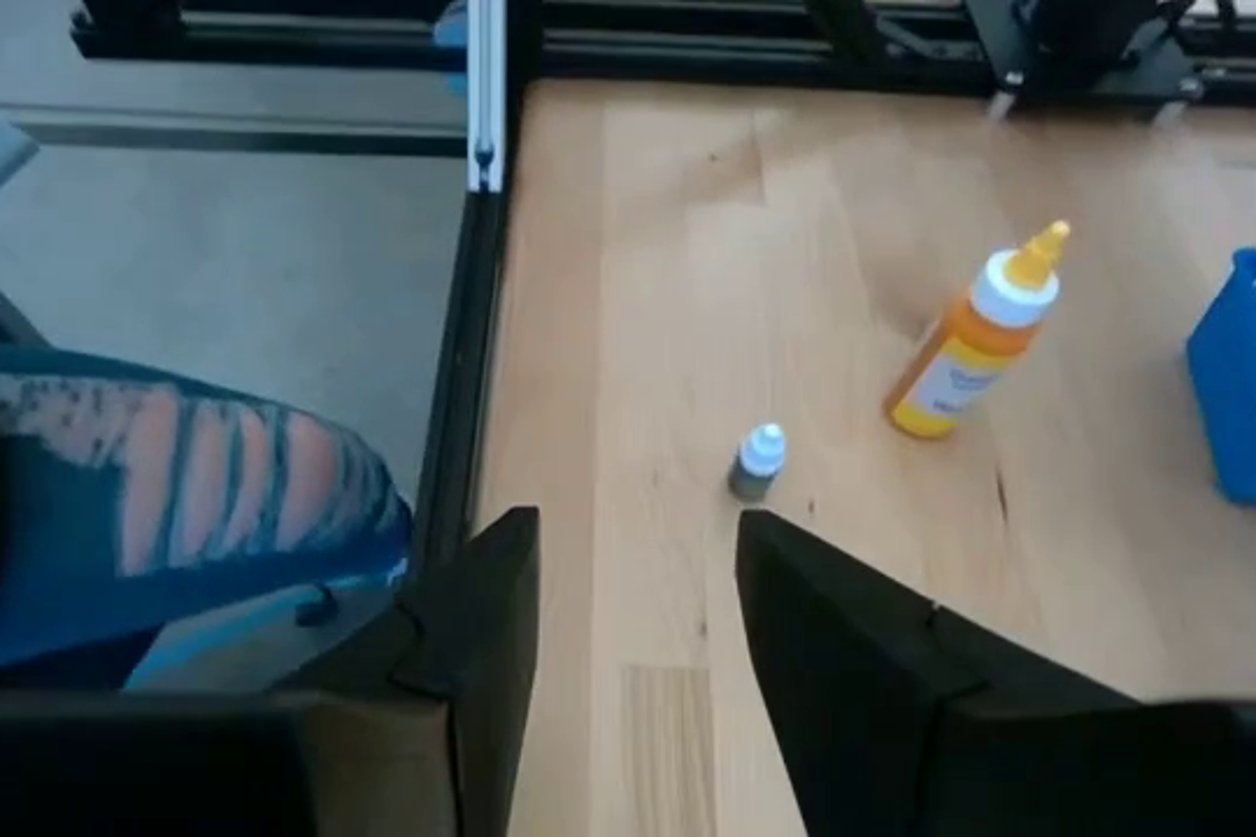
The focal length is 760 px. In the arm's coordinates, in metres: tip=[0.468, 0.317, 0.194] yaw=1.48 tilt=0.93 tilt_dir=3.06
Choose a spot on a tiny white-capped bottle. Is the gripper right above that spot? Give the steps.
Tiny white-capped bottle: pixel (761, 449)
Going straight down, the gripper lands at: (615, 760)
Gap right in the picture ≈ 0.061 m
Gap up in the picture ≈ 0.110 m
Picture right, in the arm's axes = (cos(yaw), sin(yaw)) = (cos(1.48), sin(1.48)) = (0.091, 0.996)
Picture up, in the arm's axes = (-sin(yaw), cos(yaw)) = (-0.996, 0.091)
Move = gap right × picture right + gap up × picture up = 0.061 × (0.091, 0.996) + 0.110 × (-0.996, 0.091) = (-0.104, 0.071) m
Goal = tip + move = (0.468, 0.317) + (-0.104, 0.071) = (0.364, 0.388) m
Length of the move = √((-0.104)² + 0.071²) = 0.126 m
Lined up (within 0.02 m)? 0.126 ≥ 0.02, so no
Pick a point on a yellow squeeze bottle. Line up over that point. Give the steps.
Yellow squeeze bottle: pixel (980, 338)
Going straight down, the gripper lands at: (615, 760)
Gap right in the picture ≈ 0.145 m
Gap up in the picture ≈ 0.141 m
Picture right, in the arm's axes = (cos(yaw), sin(yaw)) = (cos(1.48), sin(1.48)) = (0.091, 0.996)
Picture up, in the arm's axes = (-sin(yaw), cos(yaw)) = (-0.996, 0.091)
Move = gap right × picture right + gap up × picture up = 0.145 × (0.091, 0.996) + 0.141 × (-0.996, 0.091) = (-0.127, 0.157) m
Goal = tip + move = (0.468, 0.317) + (-0.127, 0.157) = (0.341, 0.474) m
Length of the move = √((-0.127)² + 0.157²) = 0.202 m
Lined up to begin with (within 0.02 m)? 0.202 ≥ 0.02, so no
